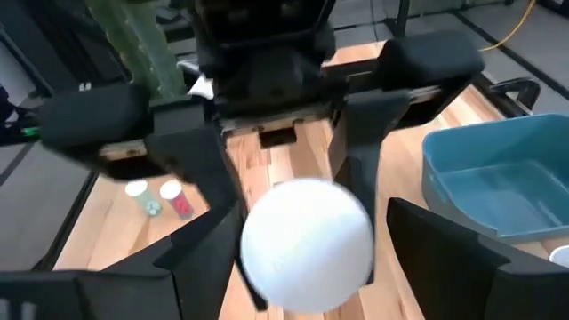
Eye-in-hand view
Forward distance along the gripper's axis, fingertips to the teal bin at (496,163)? 29.0 cm
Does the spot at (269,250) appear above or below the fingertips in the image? below
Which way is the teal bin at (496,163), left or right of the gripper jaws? right
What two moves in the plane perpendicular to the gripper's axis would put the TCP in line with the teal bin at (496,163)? 28.7 cm to the right, 9.4 cm down
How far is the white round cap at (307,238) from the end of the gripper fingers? 1.2 cm
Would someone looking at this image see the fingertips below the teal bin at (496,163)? yes
